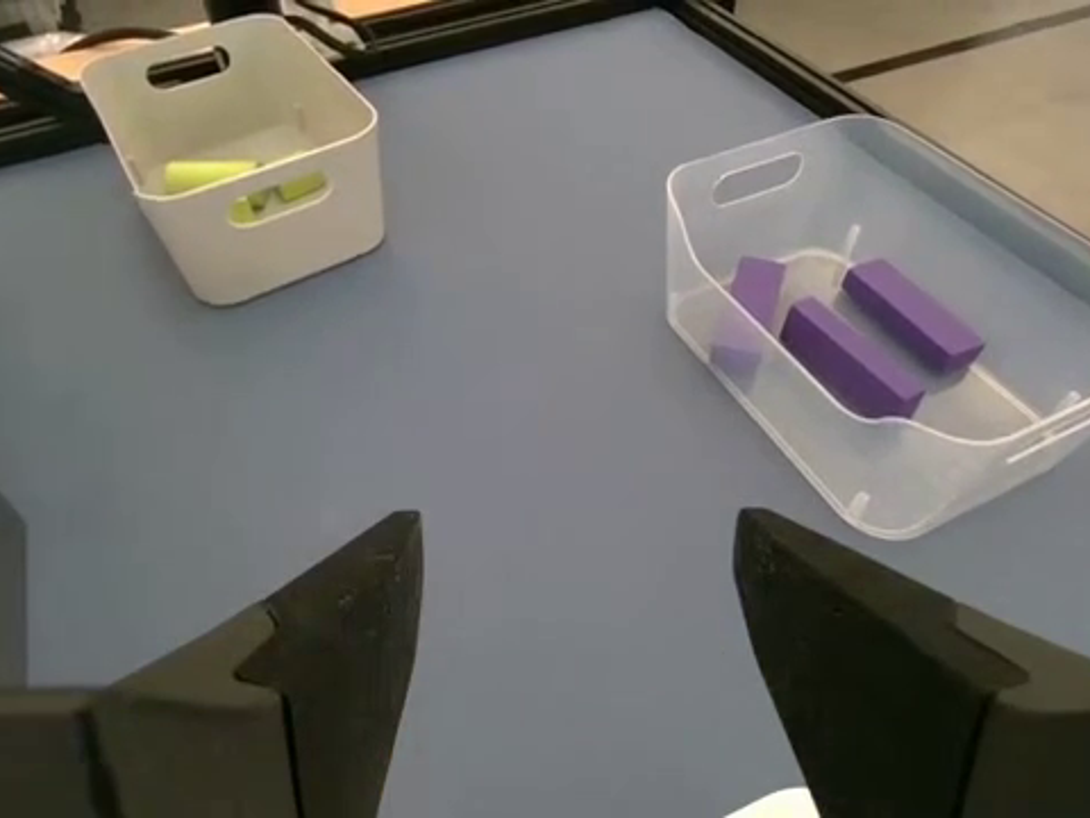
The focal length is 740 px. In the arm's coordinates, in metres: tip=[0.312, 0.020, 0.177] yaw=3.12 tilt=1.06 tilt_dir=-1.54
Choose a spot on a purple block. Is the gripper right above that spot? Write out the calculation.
Purple block: pixel (873, 385)
Spot straight below the gripper: (584, 812)
Offset right in the image ≈ 0.145 m
Offset up in the image ≈ 0.173 m
Image right, in the arm's axes = (cos(yaw), sin(yaw)) = (cos(3.12), sin(3.12)) = (-1.000, 0.022)
Image up, in the arm's axes = (-sin(yaw), cos(yaw)) = (-0.022, -1.000)
Move = offset right × image right + offset up × image up = 0.145 × (-1.000, 0.022) + 0.173 × (-0.022, -1.000) = (-0.149, -0.170) m
Target = tip + move = (0.312, 0.020) + (-0.149, -0.170) = (0.163, -0.150) m
Length of the move = √((-0.149)² + (-0.170)²) = 0.226 m
Lined up (within 0.02 m)? 0.226 ≥ 0.02, so no
